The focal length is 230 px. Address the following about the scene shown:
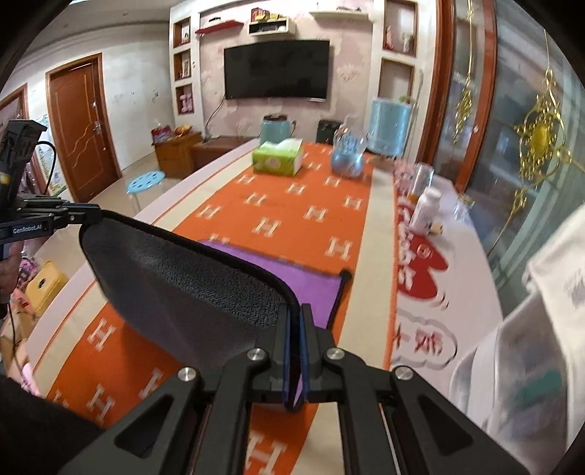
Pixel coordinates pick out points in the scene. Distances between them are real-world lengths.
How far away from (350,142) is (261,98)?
1.831 m

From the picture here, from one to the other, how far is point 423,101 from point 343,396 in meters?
2.049

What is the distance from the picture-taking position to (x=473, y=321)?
0.283 meters

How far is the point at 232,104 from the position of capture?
2.004 m

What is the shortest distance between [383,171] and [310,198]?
343mm

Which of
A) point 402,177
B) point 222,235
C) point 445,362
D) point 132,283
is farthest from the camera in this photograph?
point 402,177

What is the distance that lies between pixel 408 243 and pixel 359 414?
0.442 meters

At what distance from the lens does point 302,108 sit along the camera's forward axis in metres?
1.854

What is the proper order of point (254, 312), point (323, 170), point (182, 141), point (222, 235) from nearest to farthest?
point (254, 312) < point (222, 235) < point (323, 170) < point (182, 141)

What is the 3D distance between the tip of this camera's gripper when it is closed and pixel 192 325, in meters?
0.081

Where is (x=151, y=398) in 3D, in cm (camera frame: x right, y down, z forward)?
(-4.4, 4.6, 4.7)

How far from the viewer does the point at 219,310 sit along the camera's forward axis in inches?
5.19

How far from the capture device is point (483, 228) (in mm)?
480

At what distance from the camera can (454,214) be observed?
0.530 m

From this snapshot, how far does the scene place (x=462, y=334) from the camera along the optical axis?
10.56 inches

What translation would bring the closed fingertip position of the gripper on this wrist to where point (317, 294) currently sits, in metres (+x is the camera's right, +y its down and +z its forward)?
(0.034, 0.027, 0.192)

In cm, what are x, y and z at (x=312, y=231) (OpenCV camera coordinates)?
(3.6, -4.0, 43.9)

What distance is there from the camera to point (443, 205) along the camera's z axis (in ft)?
1.840

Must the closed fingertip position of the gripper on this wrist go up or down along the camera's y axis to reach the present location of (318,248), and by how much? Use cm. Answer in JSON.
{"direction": "up", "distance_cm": 4.2}

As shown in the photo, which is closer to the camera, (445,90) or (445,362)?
(445,362)

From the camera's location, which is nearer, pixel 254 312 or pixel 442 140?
pixel 254 312

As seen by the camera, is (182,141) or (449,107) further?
(182,141)

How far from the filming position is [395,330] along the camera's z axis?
28.5 centimetres

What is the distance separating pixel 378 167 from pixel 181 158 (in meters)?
2.185

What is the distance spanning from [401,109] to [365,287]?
57.6 centimetres

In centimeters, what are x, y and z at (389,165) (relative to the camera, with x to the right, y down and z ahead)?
(34.4, -31.0, 71.3)

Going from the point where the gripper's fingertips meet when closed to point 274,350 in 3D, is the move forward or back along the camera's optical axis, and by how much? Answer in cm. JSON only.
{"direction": "back", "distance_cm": 5.1}
